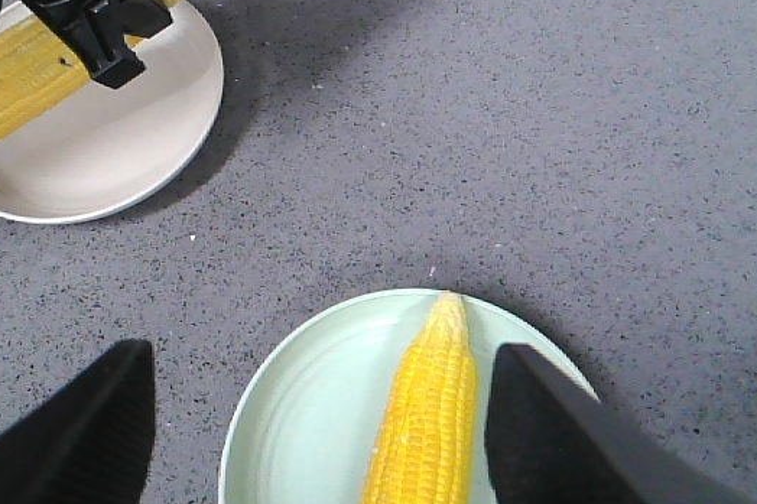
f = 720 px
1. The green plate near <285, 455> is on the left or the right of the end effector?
Going by the photo, left.
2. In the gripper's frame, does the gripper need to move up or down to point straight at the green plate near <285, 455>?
Shift down.
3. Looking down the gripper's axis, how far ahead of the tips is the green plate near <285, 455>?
19.6 cm or so.
